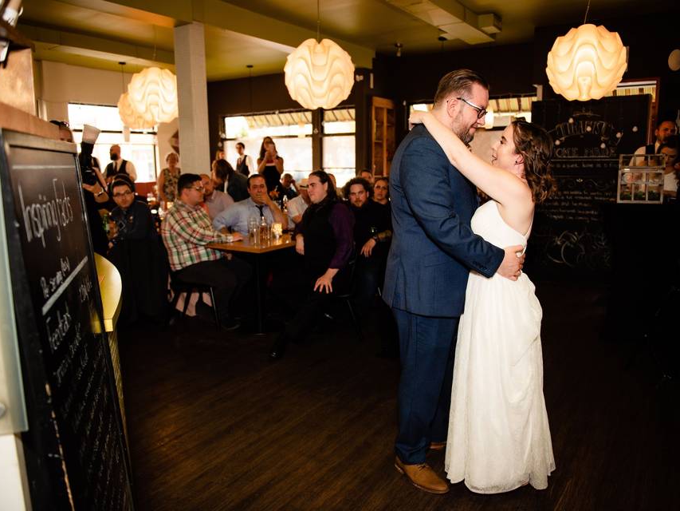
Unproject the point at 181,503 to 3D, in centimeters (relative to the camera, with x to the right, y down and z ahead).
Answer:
(-64, 100, 219)

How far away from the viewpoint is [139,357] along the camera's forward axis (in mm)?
3880

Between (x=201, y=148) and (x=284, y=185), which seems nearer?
(x=201, y=148)

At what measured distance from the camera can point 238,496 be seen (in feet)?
7.30

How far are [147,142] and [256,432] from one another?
10862mm

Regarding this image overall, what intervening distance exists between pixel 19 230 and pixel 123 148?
485 inches

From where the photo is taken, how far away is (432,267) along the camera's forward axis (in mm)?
2135

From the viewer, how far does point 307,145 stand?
11.0 metres

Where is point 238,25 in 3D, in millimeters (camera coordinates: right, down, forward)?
(-1262, -2870, 6757)

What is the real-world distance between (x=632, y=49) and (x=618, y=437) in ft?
19.5

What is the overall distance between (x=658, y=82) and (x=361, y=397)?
6.07 m

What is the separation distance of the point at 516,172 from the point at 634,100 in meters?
4.87

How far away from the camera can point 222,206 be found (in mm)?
6223

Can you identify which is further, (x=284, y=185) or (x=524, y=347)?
(x=284, y=185)

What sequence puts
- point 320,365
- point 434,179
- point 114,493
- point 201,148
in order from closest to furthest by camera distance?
1. point 114,493
2. point 434,179
3. point 320,365
4. point 201,148

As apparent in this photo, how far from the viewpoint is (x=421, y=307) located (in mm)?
2141

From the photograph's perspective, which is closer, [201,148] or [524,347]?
[524,347]

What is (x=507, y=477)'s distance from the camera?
7.01ft

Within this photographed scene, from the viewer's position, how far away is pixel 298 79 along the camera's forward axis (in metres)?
5.01

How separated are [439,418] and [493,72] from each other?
771cm

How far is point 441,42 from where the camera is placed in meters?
8.67

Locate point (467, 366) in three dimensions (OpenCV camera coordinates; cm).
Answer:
(51, 44, 213)

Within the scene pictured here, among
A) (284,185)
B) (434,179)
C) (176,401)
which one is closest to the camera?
(434,179)
